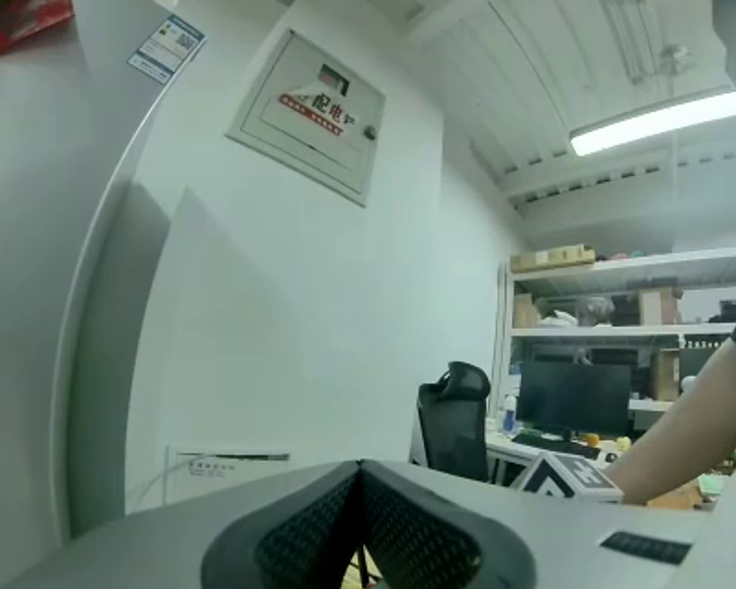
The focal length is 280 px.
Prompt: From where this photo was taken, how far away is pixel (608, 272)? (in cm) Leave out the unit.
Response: 148.2

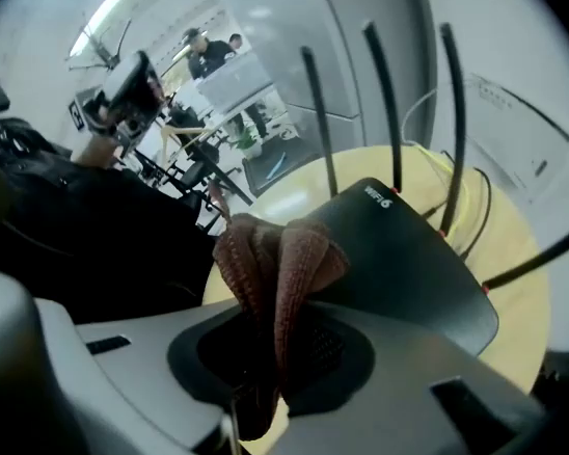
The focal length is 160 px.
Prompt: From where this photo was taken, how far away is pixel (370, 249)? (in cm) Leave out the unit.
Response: 16.2

